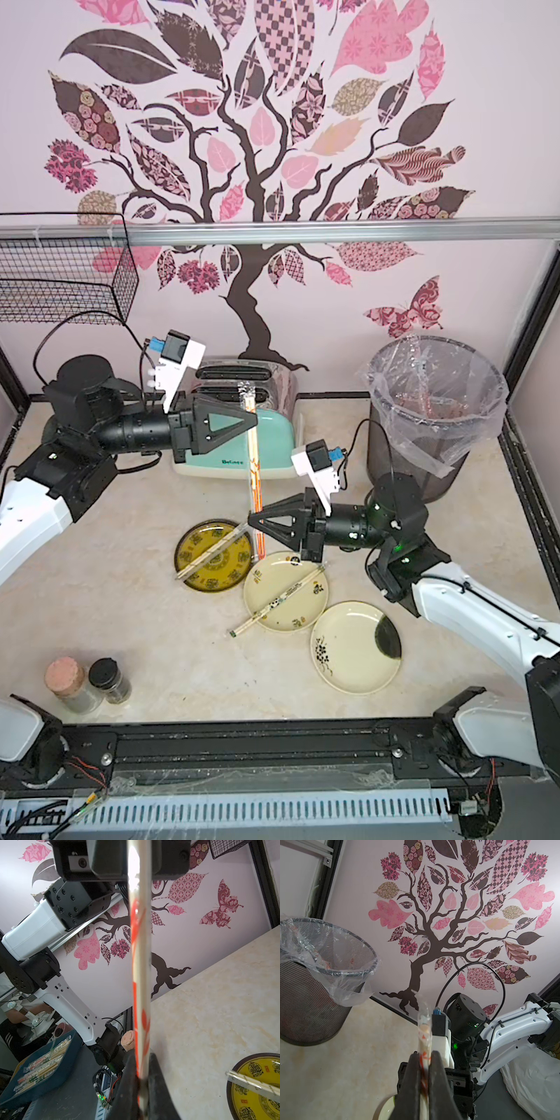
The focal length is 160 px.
Q1. Relative to the camera, is point (17,913) farther off than point (59,867)? Write 1 for yes and 0 for no.
A1. 1

Q2. How far is point (19,1095) from where the picture was taken? (Unit: mm) Roughly is fine.
A2. 623 mm

Q3. what depth is point (208,986) at
(Unit: mm) Roughly is fine.
A3. 585 mm

